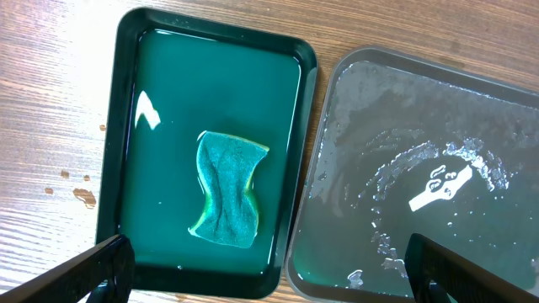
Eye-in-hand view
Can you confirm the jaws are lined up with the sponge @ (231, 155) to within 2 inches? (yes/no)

no

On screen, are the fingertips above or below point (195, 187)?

below

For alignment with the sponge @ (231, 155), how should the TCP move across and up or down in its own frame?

1.5 inches left, 2.0 inches down

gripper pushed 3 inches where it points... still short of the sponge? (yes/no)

yes

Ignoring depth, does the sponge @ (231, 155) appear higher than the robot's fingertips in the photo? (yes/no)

yes

